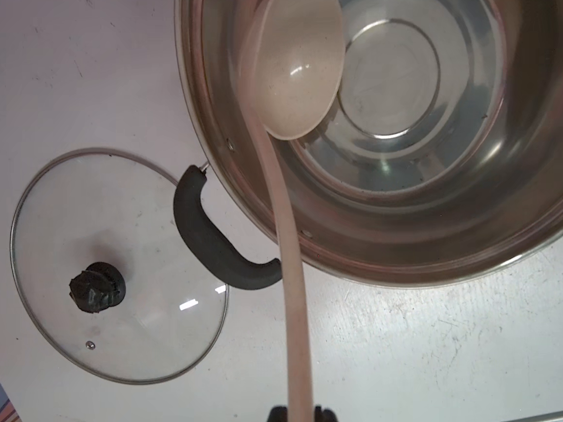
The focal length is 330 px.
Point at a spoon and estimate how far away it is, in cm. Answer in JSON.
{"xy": [299, 61], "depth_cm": 22.6}
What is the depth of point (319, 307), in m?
0.348
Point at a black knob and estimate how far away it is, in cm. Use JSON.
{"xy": [97, 288], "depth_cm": 31.0}
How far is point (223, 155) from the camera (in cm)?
20.2
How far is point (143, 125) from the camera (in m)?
0.316
